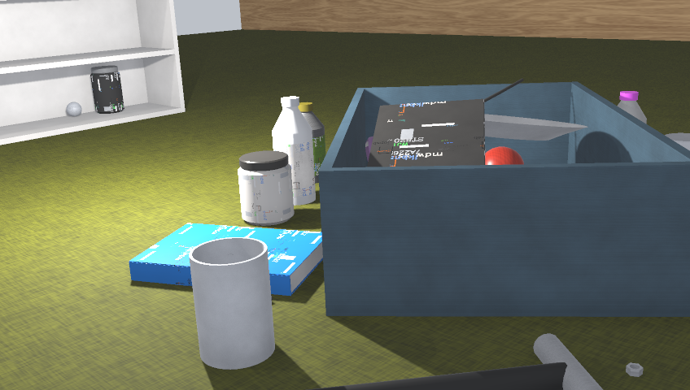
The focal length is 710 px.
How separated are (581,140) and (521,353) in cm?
60.8

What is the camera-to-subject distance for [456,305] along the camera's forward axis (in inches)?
30.89

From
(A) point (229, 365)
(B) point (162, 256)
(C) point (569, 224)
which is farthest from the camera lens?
(B) point (162, 256)

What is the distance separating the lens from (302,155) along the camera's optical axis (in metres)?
1.186

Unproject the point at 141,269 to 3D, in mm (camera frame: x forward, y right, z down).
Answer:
(914, -263, 96)

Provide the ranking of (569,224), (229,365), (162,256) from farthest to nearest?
(162,256) > (569,224) > (229,365)

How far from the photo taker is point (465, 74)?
2.726 metres

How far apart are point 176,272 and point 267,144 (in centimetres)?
81.0

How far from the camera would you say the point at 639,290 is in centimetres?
76.1

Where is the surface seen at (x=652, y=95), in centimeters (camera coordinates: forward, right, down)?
(210.2, 91.3, -29.6)

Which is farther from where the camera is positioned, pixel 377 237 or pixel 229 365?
pixel 377 237

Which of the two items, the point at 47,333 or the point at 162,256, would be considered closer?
the point at 47,333

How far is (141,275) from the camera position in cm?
91.6

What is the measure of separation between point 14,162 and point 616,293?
134.5 centimetres

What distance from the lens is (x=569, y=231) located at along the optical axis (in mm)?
749

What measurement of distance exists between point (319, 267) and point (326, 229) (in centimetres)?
17.8

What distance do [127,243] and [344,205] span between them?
44.5 cm

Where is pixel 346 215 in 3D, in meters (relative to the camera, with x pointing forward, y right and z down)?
(0.765, 0.001, 0.022)

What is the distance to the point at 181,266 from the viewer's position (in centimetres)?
89.4

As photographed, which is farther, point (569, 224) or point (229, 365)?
point (569, 224)

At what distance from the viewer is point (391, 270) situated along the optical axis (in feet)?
2.555

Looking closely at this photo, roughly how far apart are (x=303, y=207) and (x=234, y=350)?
0.518 m

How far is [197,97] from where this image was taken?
244.6cm
